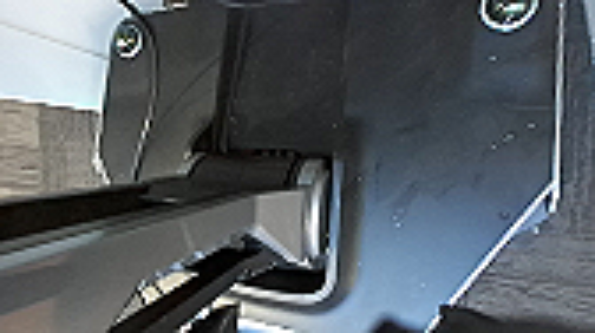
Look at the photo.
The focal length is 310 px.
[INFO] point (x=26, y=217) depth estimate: 18.3 centimeters
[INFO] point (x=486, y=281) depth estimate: 59.7 centimeters
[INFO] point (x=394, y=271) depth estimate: 37.1 centimeters
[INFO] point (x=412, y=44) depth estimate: 38.2 centimeters
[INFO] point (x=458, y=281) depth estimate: 34.9 centimeters
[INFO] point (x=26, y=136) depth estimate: 99.2 centimeters
